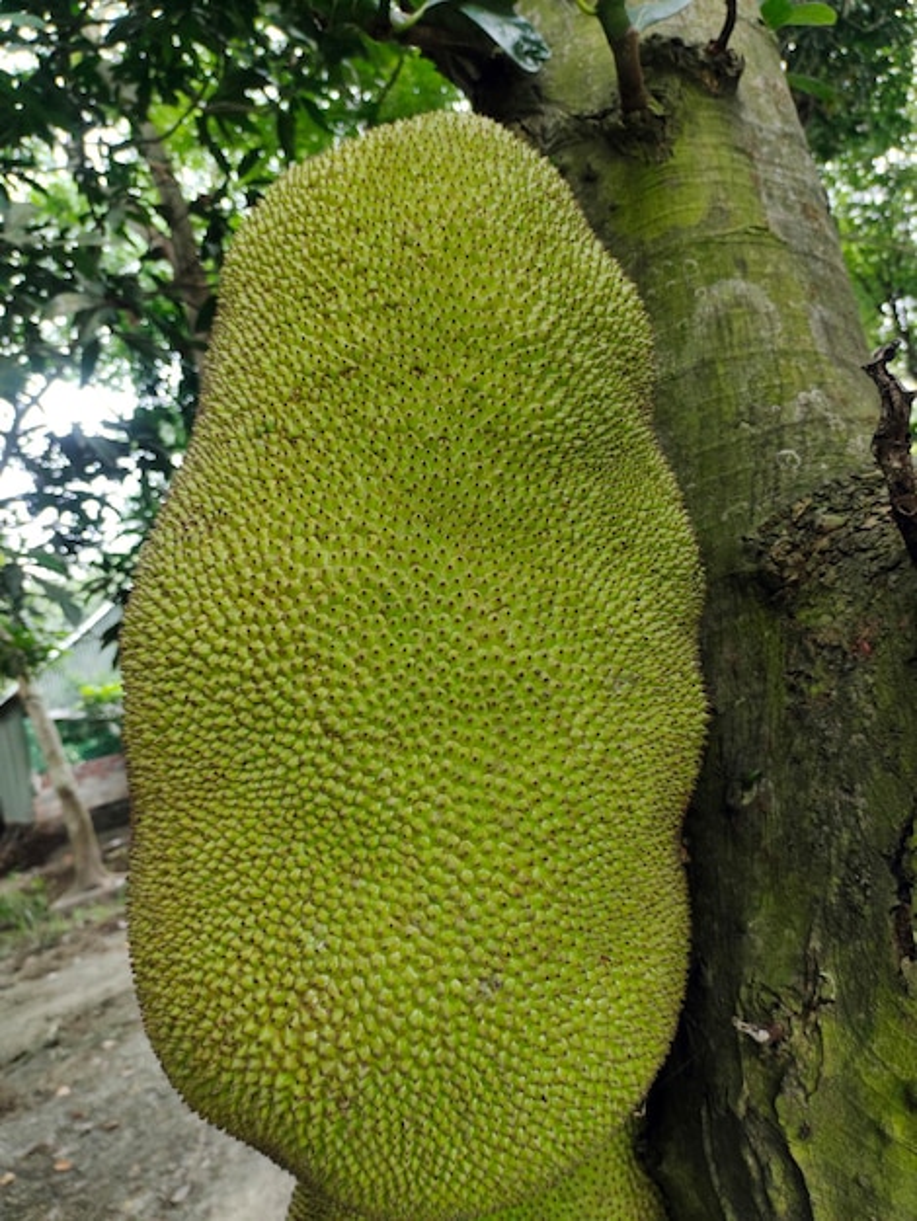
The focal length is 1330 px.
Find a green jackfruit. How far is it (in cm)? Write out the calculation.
Position in the image: (420, 701)
Edge pixels: (412, 1216), (420, 123)
Apparent size = √((420 - 412)² + (1216 - 123)²) = 1093 px
Real size ≈ 49.0 cm
Distance = focal length · real size / apparent size = 1330 · 49.0 / 1093 = 59.6 cm
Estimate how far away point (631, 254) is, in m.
0.700
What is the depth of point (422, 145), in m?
0.664
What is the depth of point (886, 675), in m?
0.573
